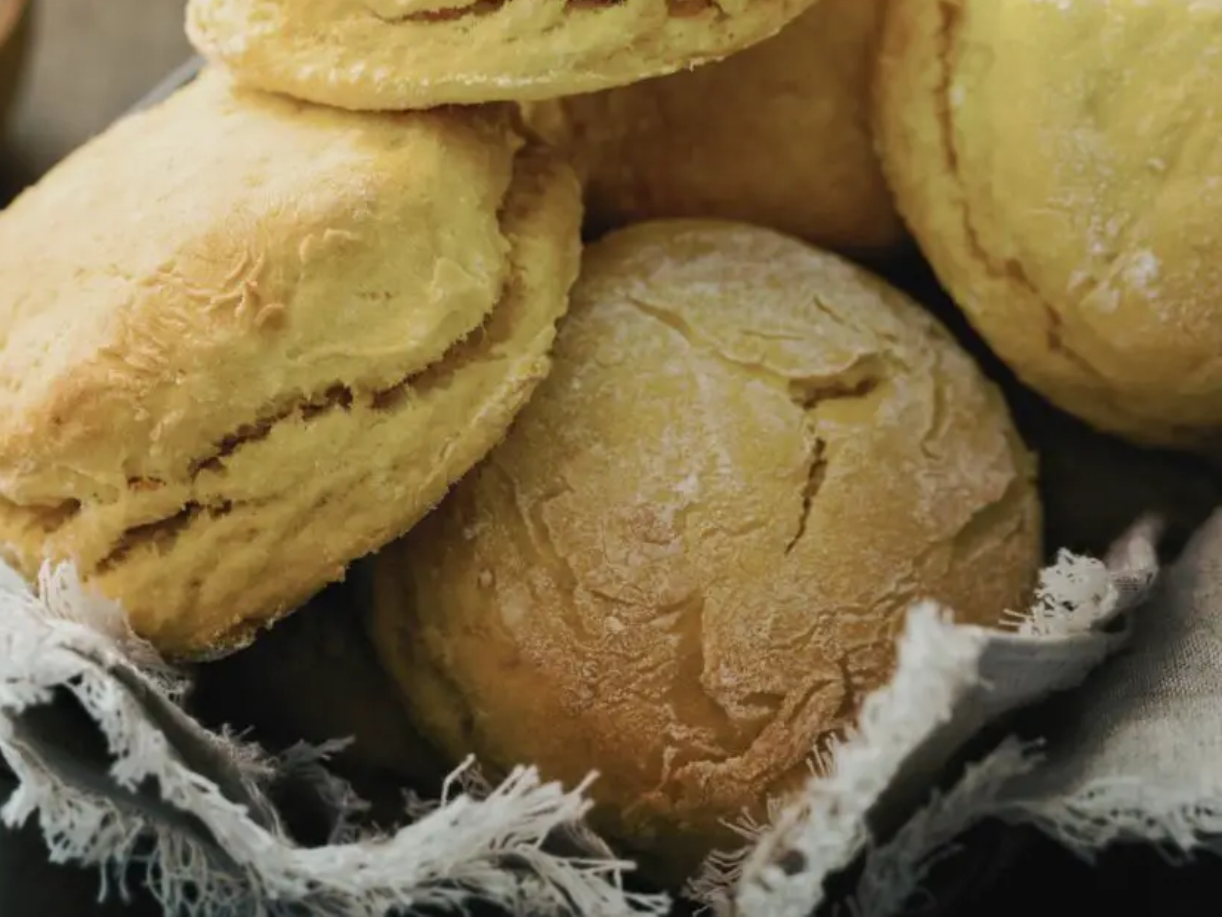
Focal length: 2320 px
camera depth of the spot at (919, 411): 24.5 cm.
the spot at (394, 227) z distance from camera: 22.7 cm.
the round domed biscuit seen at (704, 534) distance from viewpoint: 23.7 cm.
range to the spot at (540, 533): 24.0 cm.
